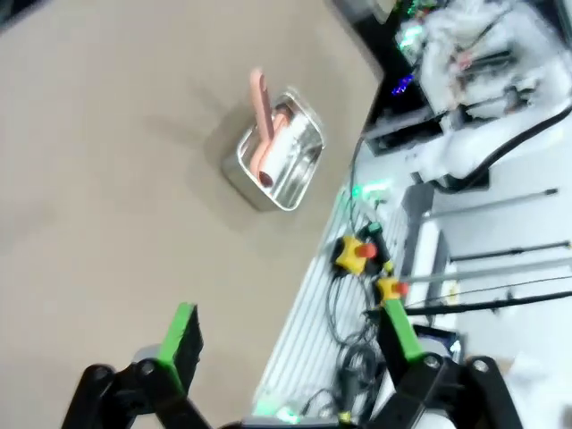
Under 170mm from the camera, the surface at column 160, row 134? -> No
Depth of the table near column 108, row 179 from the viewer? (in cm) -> 34.1cm
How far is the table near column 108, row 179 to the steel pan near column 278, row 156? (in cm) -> 25.7cm
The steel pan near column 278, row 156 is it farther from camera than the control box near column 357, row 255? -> No
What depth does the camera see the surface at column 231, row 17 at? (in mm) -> 517mm
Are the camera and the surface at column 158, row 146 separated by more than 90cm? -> No
